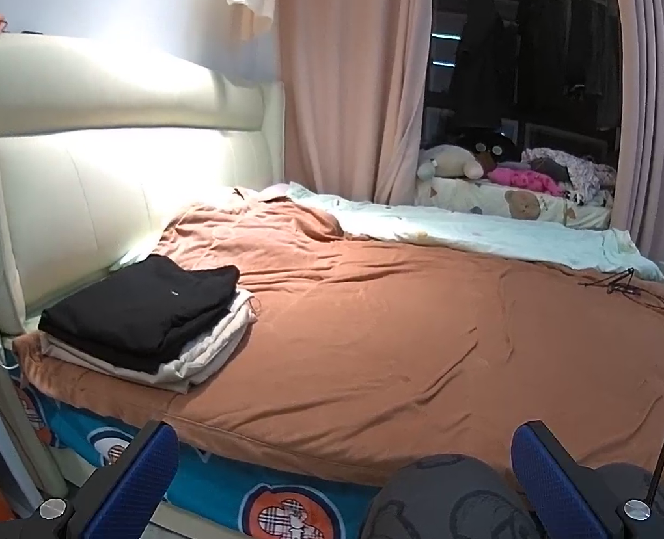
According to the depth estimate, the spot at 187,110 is 127.1 cm from the camera.
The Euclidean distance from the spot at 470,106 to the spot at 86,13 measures 199.2 cm.
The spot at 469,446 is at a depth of 42.1 cm.
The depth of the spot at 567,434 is 43.6 cm.
